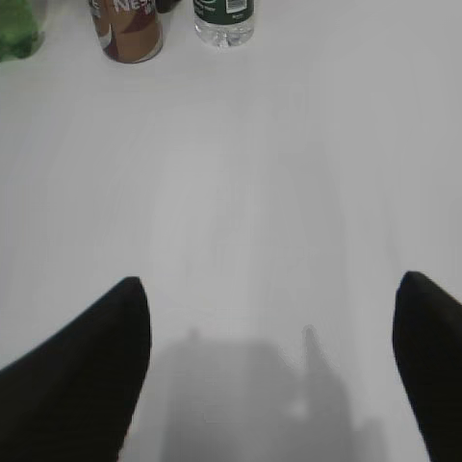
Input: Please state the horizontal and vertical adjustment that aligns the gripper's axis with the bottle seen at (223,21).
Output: 38 millimeters left and 55 millimeters up
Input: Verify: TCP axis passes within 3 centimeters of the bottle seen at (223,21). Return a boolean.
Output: false
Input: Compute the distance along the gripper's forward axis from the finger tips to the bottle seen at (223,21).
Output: 337 millimeters
